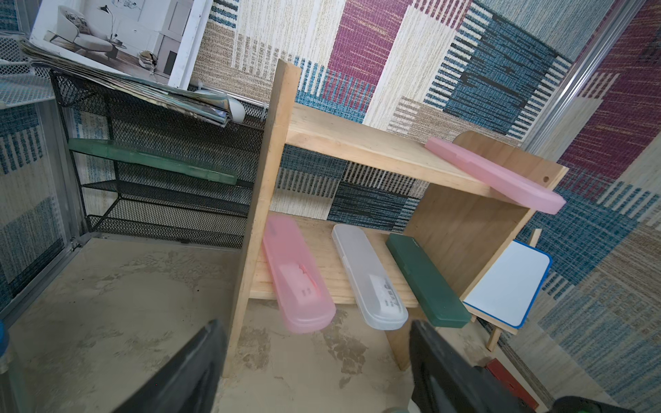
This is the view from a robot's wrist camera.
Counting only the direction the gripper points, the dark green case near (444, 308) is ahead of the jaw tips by 20 centimetres.
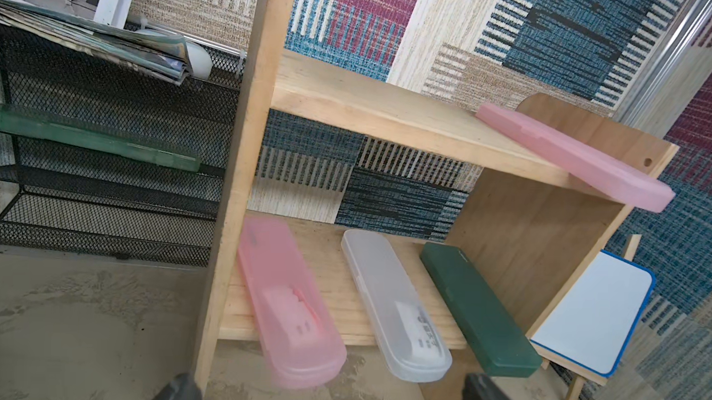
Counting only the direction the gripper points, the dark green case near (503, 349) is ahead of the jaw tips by 21 centimetres.
